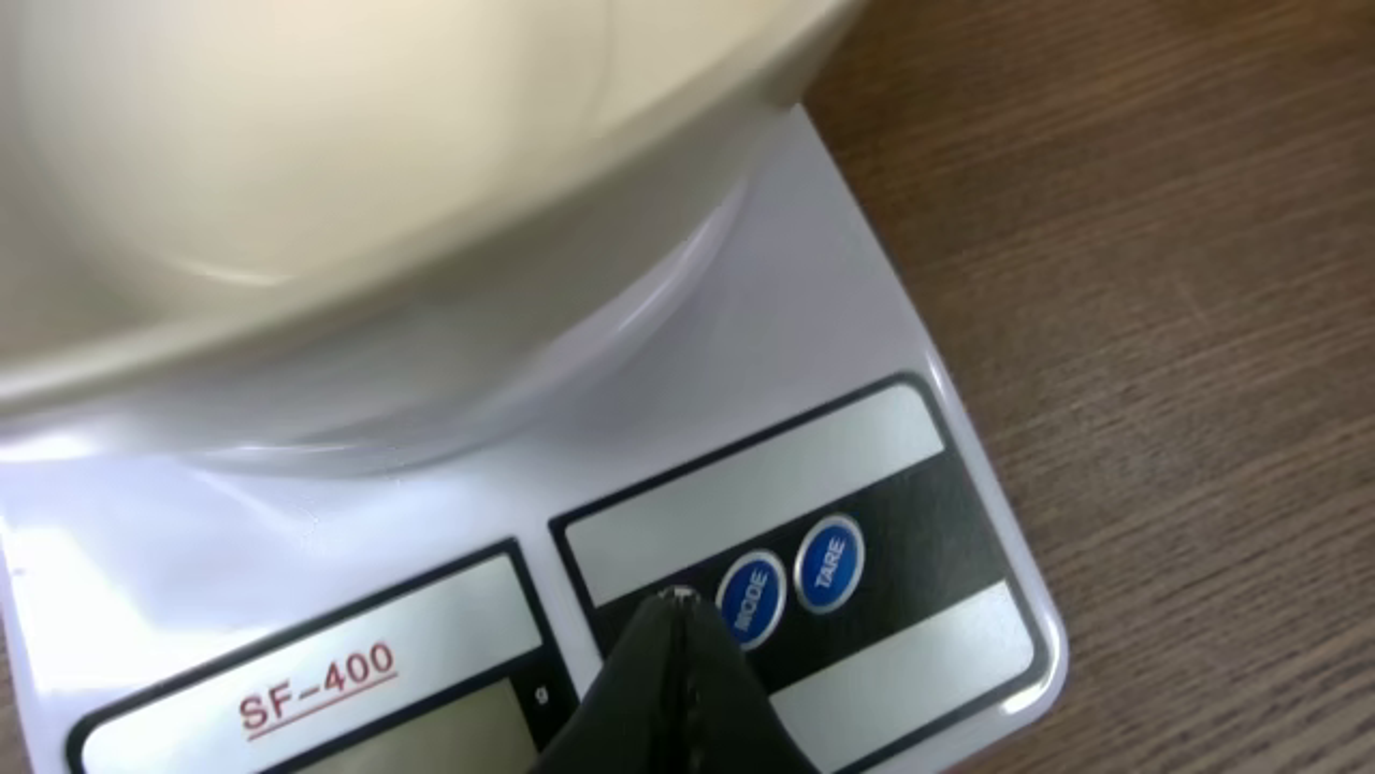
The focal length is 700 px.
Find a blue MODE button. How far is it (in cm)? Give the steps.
Pixel: (753, 594)
Endpoints: (737, 559), (772, 630)
Apparent size = √((772 - 737)² + (630 - 559)²) = 79 px
Real size ≈ 1.3 cm
Depth = focal length · real size / apparent size = 700 · 1.3 / 79 = 11.5 cm
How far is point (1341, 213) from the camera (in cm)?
16.2
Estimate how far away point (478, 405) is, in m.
0.109
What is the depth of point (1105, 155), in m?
0.162
